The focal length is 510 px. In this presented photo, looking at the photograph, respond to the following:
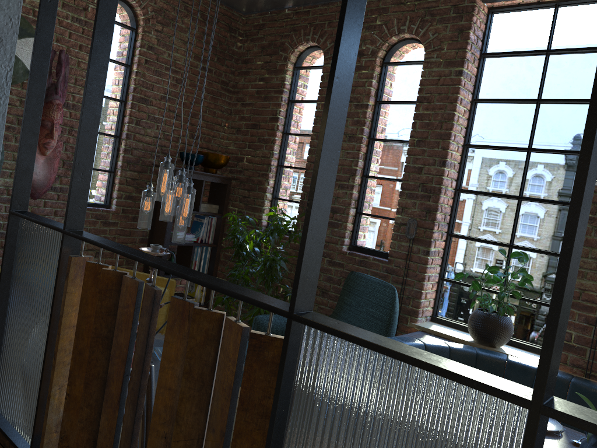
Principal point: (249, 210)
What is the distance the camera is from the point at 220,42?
5.04m

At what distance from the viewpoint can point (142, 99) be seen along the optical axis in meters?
4.49

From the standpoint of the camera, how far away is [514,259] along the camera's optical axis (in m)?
3.61

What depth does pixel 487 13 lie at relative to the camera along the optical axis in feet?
12.5

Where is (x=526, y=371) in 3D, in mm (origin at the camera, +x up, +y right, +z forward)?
(-969, 1666, 3092)

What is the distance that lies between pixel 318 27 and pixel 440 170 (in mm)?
1758

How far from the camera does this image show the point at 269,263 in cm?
403

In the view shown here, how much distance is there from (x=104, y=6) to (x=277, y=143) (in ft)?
11.9

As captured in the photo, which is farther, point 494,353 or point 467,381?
point 494,353

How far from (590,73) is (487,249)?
1341mm

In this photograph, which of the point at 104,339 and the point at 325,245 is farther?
the point at 325,245

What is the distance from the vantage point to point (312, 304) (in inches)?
32.2

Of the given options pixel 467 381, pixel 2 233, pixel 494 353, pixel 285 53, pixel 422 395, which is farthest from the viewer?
pixel 285 53

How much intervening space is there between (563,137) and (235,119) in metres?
2.86

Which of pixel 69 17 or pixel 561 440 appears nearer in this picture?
pixel 561 440

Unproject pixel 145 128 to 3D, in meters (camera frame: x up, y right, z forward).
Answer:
(0.73, -0.93, 4.56)

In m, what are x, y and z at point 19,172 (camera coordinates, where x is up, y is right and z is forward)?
(0.11, -0.67, 1.50)

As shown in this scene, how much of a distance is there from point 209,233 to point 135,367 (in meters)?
3.86

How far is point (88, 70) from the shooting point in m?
1.26

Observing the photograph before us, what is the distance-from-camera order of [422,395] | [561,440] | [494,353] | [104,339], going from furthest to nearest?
[494,353] → [561,440] → [104,339] → [422,395]

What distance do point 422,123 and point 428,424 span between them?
3.47 m

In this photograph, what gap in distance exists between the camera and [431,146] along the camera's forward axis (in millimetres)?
3782

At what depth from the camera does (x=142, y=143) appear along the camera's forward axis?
457cm
